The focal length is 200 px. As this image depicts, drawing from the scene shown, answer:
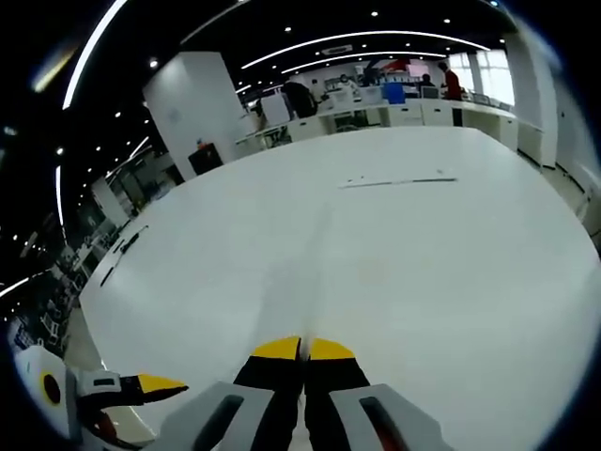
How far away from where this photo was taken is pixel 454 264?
209 mm

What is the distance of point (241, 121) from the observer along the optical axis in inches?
79.64

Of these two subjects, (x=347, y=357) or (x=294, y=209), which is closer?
(x=347, y=357)

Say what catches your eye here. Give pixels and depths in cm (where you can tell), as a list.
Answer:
- long thin white strip [399, 181]: 39.4 cm
- worktop [451, 245]: 23.2 cm
- clear plastic zip bag [297, 282]

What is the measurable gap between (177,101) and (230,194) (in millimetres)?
2435

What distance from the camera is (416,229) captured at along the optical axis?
10.94 inches

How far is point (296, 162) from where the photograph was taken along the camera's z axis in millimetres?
684

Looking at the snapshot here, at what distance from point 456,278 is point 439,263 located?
35mm

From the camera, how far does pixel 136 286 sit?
1.365ft

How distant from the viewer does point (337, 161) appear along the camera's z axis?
0.581 m

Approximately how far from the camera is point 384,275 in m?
0.241

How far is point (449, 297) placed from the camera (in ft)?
0.598

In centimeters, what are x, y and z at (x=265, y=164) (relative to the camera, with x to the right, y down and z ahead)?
(-15.4, -31.7, 78.6)

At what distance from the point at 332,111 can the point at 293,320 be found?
2.208 m

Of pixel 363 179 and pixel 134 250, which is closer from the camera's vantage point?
pixel 363 179

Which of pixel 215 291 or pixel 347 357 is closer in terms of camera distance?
pixel 347 357

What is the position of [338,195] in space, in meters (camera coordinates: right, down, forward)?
(0.080, -0.096, 0.419)

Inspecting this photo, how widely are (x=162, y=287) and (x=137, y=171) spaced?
199.27 inches
